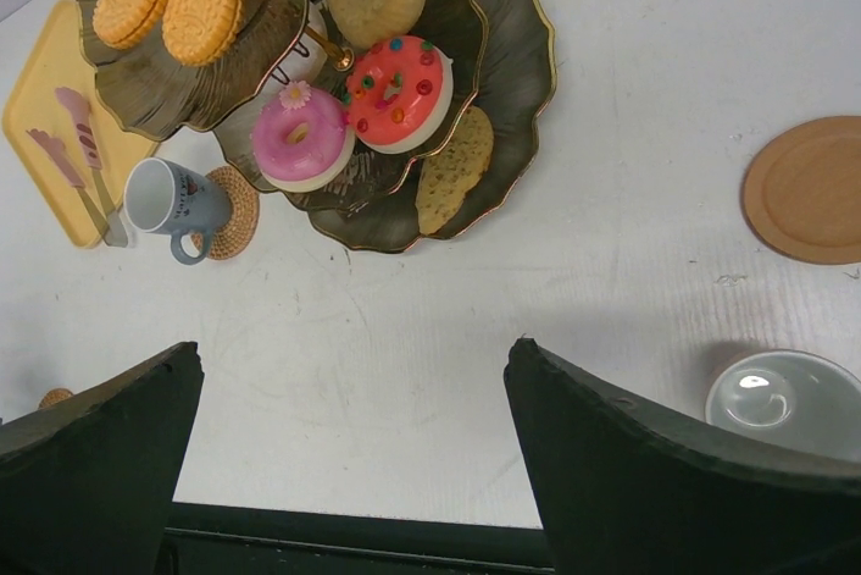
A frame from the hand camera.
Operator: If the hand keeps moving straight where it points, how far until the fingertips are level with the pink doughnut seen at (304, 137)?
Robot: 20.1 centimeters
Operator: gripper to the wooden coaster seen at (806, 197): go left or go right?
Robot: right
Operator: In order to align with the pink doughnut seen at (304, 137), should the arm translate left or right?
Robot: left
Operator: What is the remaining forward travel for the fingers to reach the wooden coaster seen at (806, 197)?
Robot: 16.6 centimeters
